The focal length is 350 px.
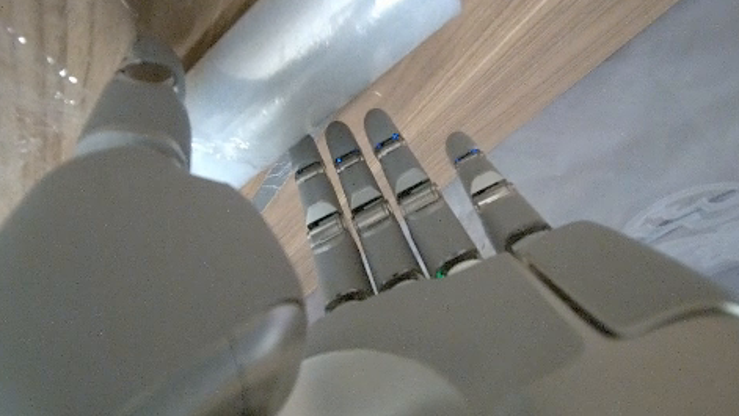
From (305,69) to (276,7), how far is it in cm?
2.0

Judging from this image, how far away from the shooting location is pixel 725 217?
276 millimetres

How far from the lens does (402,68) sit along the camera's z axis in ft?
0.660

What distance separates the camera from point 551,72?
302mm

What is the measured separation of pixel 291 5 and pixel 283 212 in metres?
0.203

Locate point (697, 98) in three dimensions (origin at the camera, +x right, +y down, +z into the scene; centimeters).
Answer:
(26.3, -8.2, 28.6)

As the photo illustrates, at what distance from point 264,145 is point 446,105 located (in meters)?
0.175

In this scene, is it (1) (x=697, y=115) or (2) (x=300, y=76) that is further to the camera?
(1) (x=697, y=115)

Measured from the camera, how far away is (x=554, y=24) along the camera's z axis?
23.7cm

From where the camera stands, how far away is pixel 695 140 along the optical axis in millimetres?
287

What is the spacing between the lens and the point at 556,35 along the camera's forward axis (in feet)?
0.816

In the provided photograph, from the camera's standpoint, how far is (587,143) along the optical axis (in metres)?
0.340

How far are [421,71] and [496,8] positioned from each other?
0.050 meters

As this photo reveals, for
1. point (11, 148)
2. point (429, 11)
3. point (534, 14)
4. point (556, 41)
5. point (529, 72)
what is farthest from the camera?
point (529, 72)

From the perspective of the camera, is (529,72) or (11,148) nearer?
(11,148)

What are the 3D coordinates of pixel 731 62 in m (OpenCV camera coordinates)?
(0.277, -0.103, 0.272)

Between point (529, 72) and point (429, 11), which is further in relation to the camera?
point (529, 72)

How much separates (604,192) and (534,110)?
0.097m

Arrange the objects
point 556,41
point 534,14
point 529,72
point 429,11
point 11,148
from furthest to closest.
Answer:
1. point 529,72
2. point 556,41
3. point 534,14
4. point 11,148
5. point 429,11

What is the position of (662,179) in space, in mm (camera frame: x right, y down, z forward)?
(247, -23, 301)

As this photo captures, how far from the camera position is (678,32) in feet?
0.965

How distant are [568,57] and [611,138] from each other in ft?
0.291

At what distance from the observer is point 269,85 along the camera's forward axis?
0.115 metres
